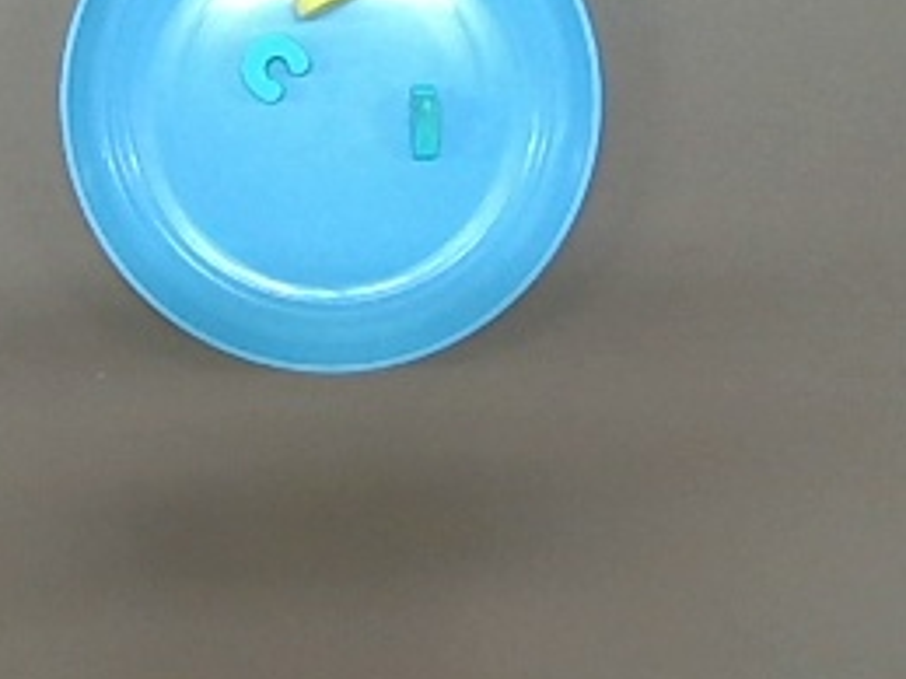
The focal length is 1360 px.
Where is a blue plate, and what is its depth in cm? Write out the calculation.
Pixel: (330, 64)
Opposite edges: (64, 99), (599, 99)
Size in the image = 599 - 64 = 535 px
True size ≈ 19.7 cm
Distance from the camera = focal length · true size / size in the image = 1360 · 19.7 / 535 = 50.1 cm
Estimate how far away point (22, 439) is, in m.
0.553
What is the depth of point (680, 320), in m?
0.538
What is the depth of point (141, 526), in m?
0.561
